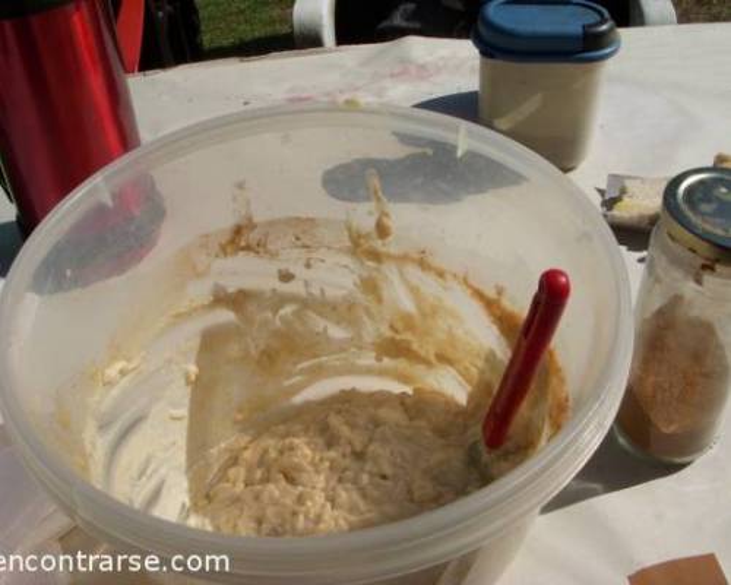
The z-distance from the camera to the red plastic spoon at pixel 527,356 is seventy-three centimetres.
